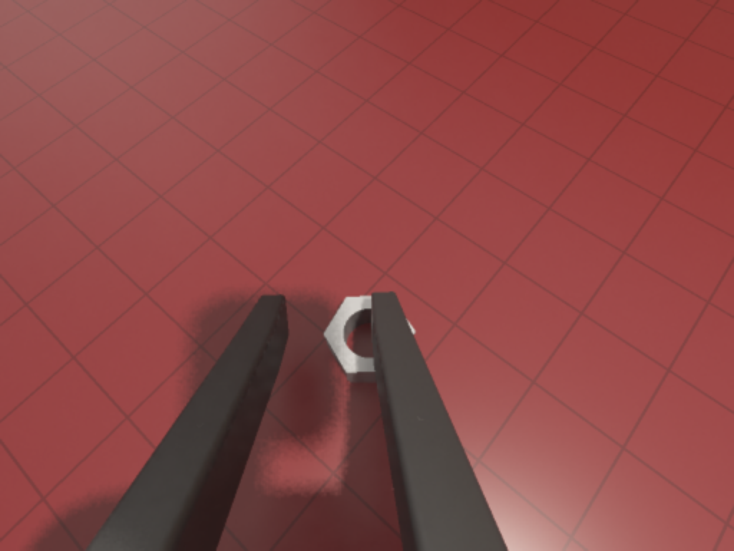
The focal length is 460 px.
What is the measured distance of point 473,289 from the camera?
0.560 ft

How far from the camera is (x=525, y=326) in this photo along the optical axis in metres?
0.164

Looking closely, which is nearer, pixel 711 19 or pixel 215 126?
pixel 215 126

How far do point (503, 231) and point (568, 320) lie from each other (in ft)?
0.135

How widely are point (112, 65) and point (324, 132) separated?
0.393 feet

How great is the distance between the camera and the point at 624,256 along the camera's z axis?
0.573 feet

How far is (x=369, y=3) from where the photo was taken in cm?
24.8

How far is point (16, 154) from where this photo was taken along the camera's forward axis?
20.9cm

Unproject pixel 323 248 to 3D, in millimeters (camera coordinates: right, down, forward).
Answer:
(-17, -10, 181)

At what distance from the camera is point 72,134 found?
21.3 centimetres

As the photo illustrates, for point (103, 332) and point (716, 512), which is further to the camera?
point (103, 332)

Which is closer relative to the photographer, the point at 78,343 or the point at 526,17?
the point at 78,343

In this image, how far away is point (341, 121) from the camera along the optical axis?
0.211 meters

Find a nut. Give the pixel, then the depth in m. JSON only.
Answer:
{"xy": [346, 325], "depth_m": 0.154}

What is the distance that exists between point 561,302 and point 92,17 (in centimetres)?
27.8

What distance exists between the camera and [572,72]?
0.219 meters

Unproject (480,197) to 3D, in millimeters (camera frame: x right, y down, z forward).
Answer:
(46, -32, 189)

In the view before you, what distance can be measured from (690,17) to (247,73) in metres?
0.223
